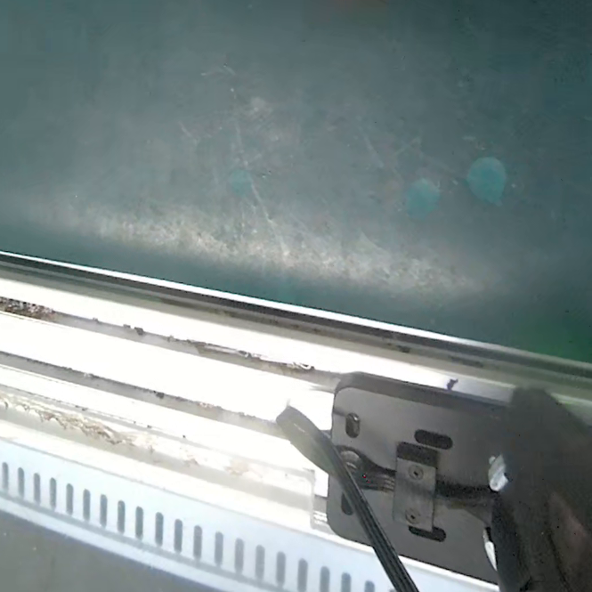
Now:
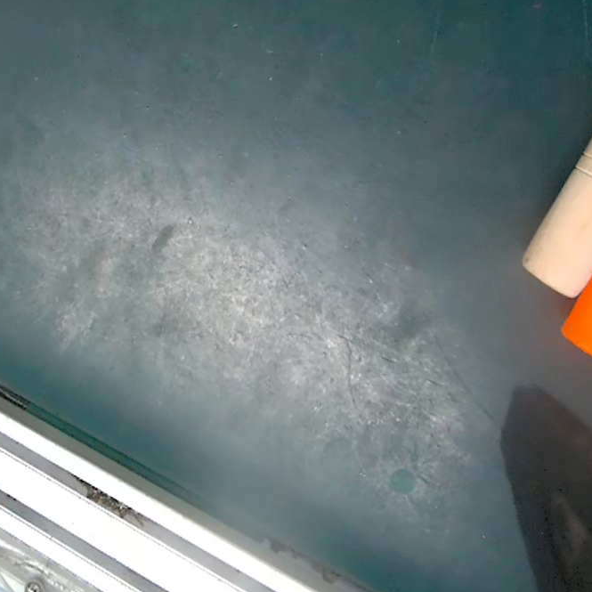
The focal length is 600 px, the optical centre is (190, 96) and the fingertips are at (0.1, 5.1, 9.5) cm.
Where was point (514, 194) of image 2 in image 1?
out of view
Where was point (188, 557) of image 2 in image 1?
[93, 332]
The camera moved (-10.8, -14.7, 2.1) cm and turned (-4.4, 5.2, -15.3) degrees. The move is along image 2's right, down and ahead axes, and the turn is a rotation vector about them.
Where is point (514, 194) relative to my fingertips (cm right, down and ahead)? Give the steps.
Same point in image 1: out of view, so can't triangulate
Depth by eye: about 25.9 cm
Right of the camera: about 14.0 cm
Down from the camera: about 3.9 cm
Offset = (right, down, depth) - fingertips = (14.0, 3.9, 25.9) - (0.1, 5.1, 9.5) = (13.9, -1.2, 16.4) cm
Between the fingers? no
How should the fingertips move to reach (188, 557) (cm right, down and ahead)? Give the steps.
Same point in image 1: (93, 332)
Lens distortion: small
With the camera's turn undone = (93, 332) rotated by (4.4, -5.2, 15.3) degrees = (-13, 245)
Disparity in y = 245 - 557 = -312 px
Pixels from centre = 245 - 96 = 149 px
Depth = (focal length * move down - pixels from centre * move ahead) / disparity = (600 * (-14.7) - 149 * 2.1) / (-312) = (-8820 - 312.9) / (-312) = -9132.9 / (-312) = 29.3 cm
Right of the camera: about -0.1 cm
Down from the camera: about 21.1 cm
Offset = (right, down, depth) - fingertips = (-0.1, 21.1, 29.3) - (0.1, 5.1, 9.5) = (-0.2, 16.0, 19.8) cm
Between the fingers? no
